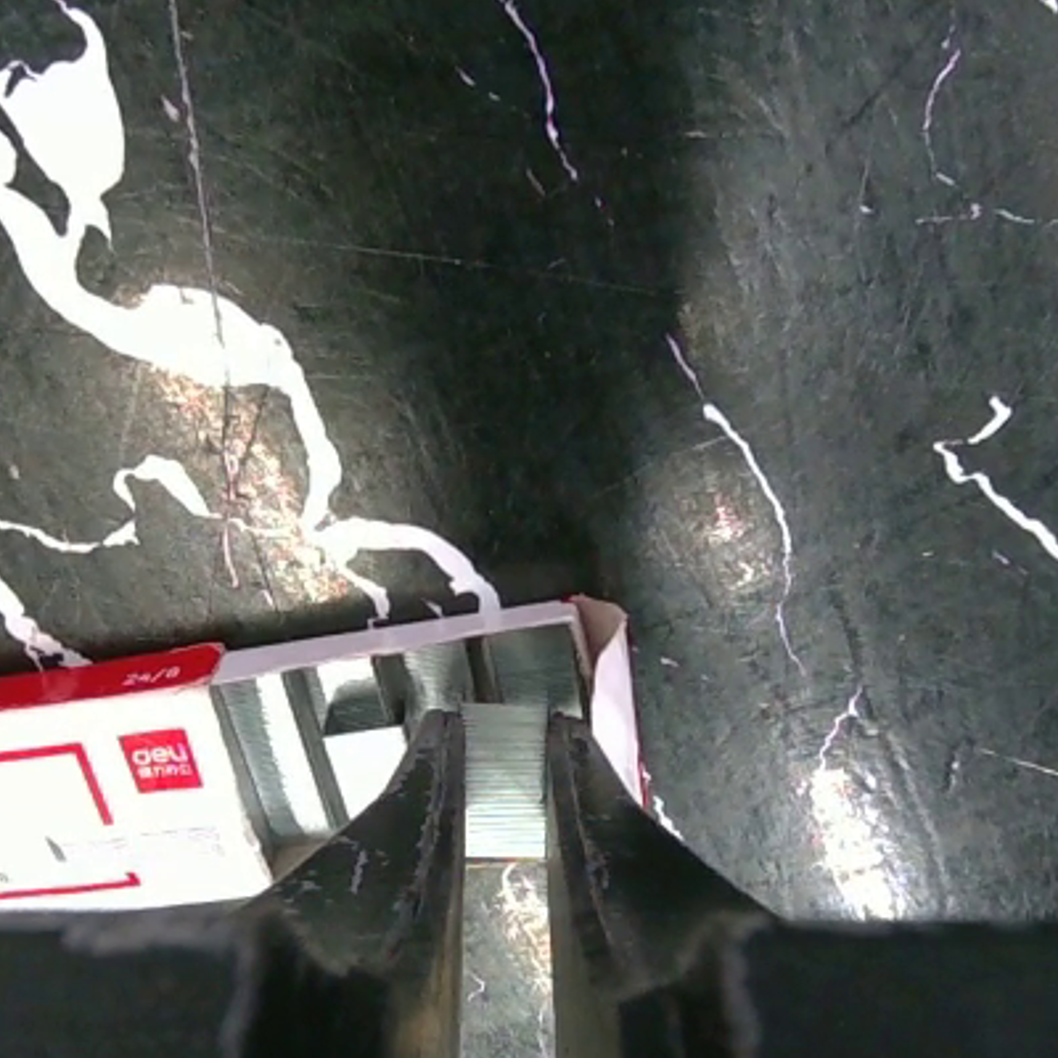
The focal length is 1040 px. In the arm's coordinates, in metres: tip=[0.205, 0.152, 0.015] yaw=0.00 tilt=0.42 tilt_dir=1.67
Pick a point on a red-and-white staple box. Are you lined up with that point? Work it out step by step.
Red-and-white staple box: pixel (17, 792)
Where the gripper would land: (515, 736)
Gap right in the picture ≈ -0.072 m
Gap up in the picture ≈ -0.005 m
Picture right, in the arm's axes = (cos(yaw), sin(yaw)) = (cos(0.00), sin(0.00)) = (1.000, 0.000)
Picture up, in the arm's axes = (-sin(yaw), cos(yaw)) = (0.000, 1.000)
Move = gap right × picture right + gap up × picture up = -0.072 × (1.000, 0.000) + (-0.005) × (0.000, 1.000) = (-0.072, -0.005) m
Goal = tip + move = (0.205, 0.152) + (-0.072, -0.005) = (0.133, 0.147) m
Length of the move = √((-0.072)² + (-0.005)²) = 0.072 m
Lined up (within 0.02 m)? 0.072 ≥ 0.02, so no
